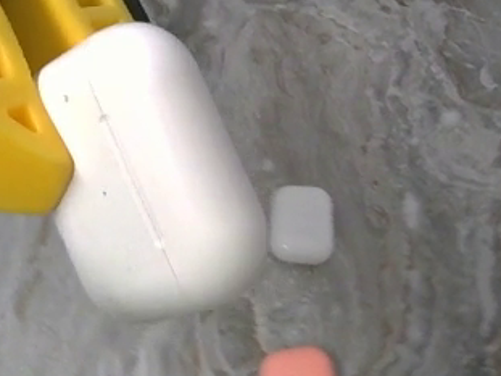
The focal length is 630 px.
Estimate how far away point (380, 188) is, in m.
0.487
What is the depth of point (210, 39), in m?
0.593
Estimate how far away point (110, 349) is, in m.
0.384
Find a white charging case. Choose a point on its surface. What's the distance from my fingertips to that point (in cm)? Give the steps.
Where the fingertips would meet: at (263, 336), depth ≈ 9.3 cm
White charging case: at (160, 218), depth ≈ 11.7 cm
Ahead = object depth - fingertip depth = 11.7 - 9.3 = 2.4 cm
Right of the fingertips ≈ -1.9 cm
Down from the fingertips ≈ -1.3 cm
Distance = √(ahead² + right² + down²) = √(2.4² + (-1.9)² + (-1.3)²) = 3.3 cm
